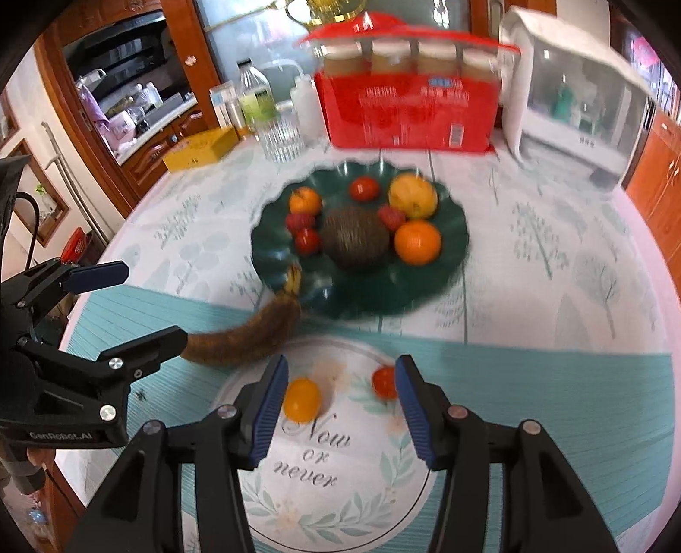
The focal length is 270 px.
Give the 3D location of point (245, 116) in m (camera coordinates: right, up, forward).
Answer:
(-0.210, 0.361, 0.483)

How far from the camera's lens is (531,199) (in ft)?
1.011

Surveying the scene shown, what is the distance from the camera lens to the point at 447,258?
0.245 meters

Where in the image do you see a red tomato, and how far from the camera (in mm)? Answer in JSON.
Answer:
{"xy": [383, 382], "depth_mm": 186}

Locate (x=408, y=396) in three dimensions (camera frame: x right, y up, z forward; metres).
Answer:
(0.026, -0.046, 0.092)

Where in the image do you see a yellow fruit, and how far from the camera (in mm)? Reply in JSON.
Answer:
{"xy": [301, 400], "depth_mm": 181}

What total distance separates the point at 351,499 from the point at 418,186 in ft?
0.989

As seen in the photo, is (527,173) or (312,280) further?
(527,173)

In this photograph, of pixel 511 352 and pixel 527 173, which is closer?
pixel 511 352

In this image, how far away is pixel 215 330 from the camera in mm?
257

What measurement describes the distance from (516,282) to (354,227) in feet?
0.603

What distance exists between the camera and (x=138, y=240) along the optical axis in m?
0.389

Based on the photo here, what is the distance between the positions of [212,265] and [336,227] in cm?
18.2

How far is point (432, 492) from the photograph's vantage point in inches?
5.68

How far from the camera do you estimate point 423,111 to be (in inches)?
13.00

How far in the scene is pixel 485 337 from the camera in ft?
0.697

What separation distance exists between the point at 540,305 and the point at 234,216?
41.3cm

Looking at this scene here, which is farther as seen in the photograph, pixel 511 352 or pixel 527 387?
pixel 511 352

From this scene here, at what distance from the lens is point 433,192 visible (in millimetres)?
267
